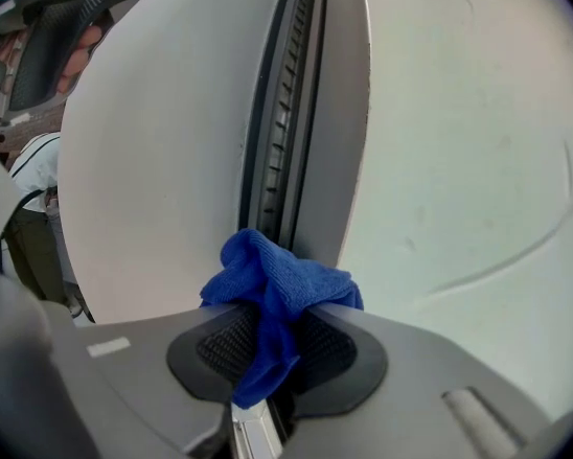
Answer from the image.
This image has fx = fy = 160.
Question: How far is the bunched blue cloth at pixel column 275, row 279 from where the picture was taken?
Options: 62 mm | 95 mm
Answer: 95 mm

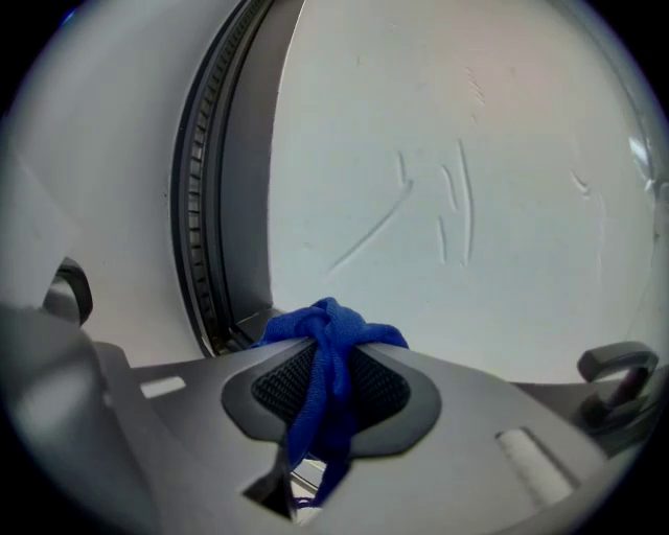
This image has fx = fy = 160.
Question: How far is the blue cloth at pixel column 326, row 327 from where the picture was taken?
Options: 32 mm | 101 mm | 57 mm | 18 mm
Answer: 101 mm

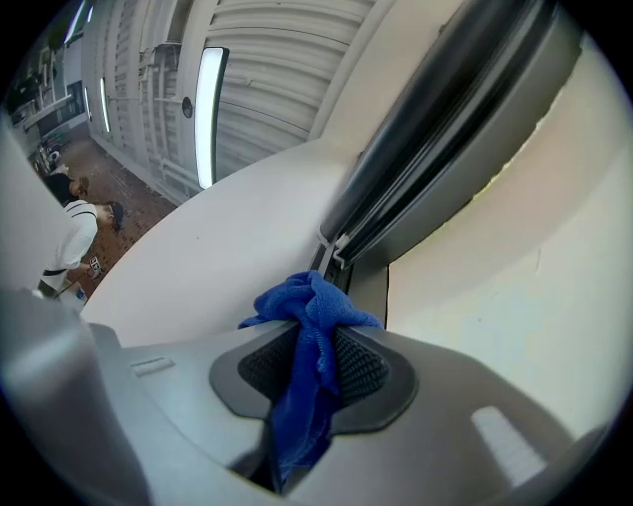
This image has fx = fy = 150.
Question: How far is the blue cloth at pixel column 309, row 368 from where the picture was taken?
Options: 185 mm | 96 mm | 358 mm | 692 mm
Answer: 96 mm

